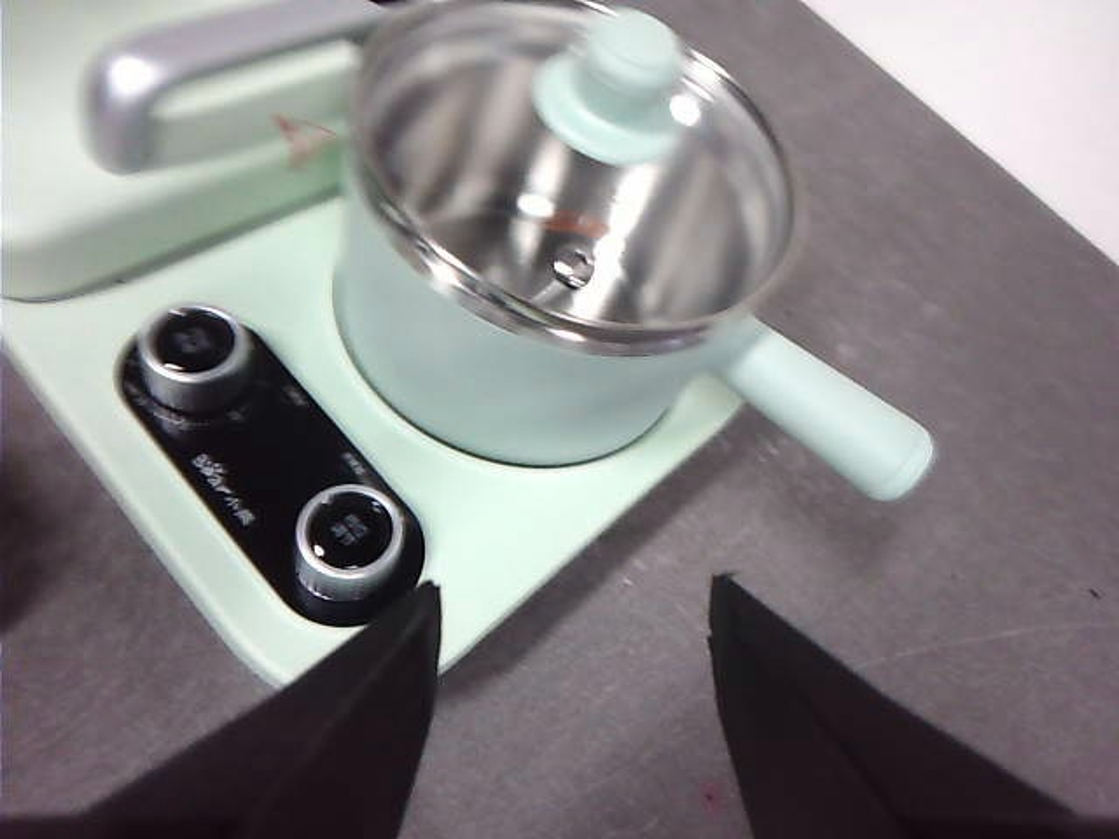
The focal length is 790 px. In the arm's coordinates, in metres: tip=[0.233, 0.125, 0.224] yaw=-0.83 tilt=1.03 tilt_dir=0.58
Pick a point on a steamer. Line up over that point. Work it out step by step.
Steamer: pixel (525, 350)
Going straight down, the gripper lands at: (420, 827)
Offset right in the image: about 0.002 m
Offset up in the image: about 0.111 m
Image right, in the arm's axes = (cos(yaw), sin(yaw)) = (cos(-0.83), sin(-0.83)) = (0.675, -0.738)
Image up, in the arm's axes = (-sin(yaw), cos(yaw)) = (0.738, 0.675)
Move = offset right * image right + offset up * image up = 0.002 * (0.675, -0.738) + 0.111 * (0.738, 0.675) = (0.083, 0.073) m
Target = tip + move = (0.233, 0.125) + (0.083, 0.073) = (0.316, 0.198) m
Distance to move = sqrt(0.083^2 + 0.073^2) = 0.111 m
Lined up to begin with (within 0.02 m)? 0.111 >= 0.02, so no
